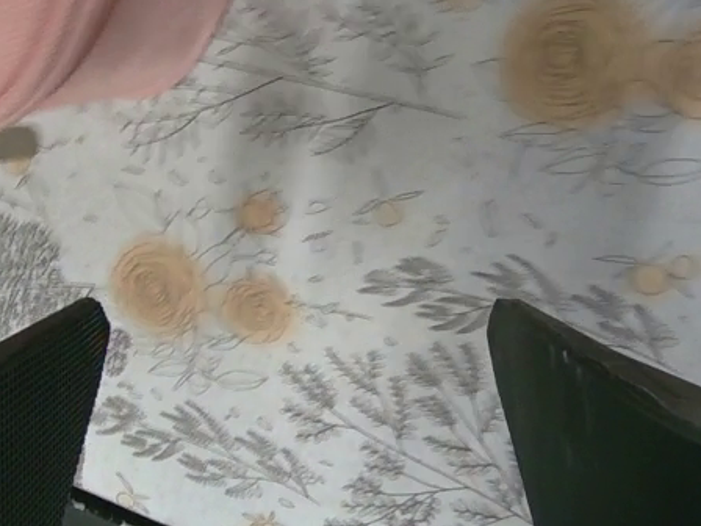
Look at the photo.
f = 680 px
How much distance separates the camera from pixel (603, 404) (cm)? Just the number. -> 9.8
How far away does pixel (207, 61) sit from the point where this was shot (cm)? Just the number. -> 23.6
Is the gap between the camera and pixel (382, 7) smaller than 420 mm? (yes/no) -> Yes.
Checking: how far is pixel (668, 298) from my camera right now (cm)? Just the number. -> 23.3
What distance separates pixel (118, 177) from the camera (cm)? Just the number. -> 25.6
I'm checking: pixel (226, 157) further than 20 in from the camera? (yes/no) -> No.
